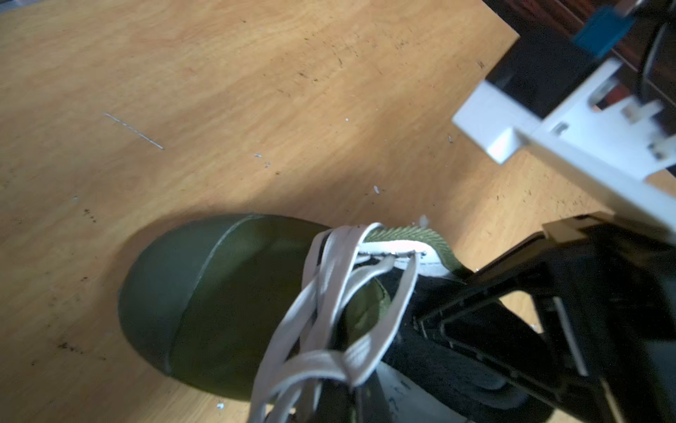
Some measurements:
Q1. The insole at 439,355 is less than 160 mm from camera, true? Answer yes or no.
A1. Yes.

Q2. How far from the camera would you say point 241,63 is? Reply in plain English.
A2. Relative to the camera, point 241,63 sits at a depth of 219 mm.

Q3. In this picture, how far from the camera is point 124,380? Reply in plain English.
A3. Point 124,380 is at a depth of 137 mm.

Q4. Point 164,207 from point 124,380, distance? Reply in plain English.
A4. A straight line from point 164,207 to point 124,380 would be 100 mm long.

